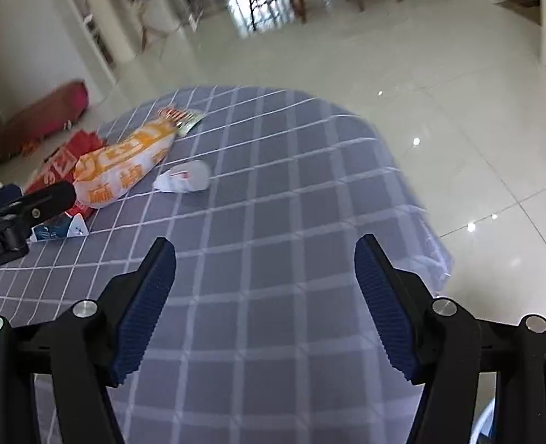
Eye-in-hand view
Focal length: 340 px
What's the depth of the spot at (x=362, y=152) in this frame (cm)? ~24.5 cm
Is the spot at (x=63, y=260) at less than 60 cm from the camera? yes
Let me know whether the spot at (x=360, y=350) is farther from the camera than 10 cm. yes
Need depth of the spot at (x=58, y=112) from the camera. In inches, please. ~97.6 in
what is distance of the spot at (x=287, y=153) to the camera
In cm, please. ~27.3 cm
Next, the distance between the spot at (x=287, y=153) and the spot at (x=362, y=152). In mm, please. ~63 mm
